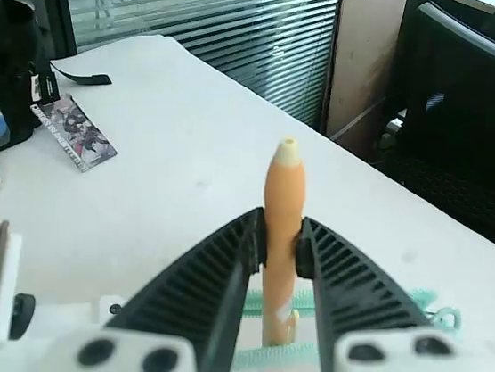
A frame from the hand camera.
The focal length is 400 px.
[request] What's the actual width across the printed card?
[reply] roughly 4.7 centimetres
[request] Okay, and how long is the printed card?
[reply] roughly 9.4 centimetres
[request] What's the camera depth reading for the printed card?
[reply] roughly 49.5 centimetres
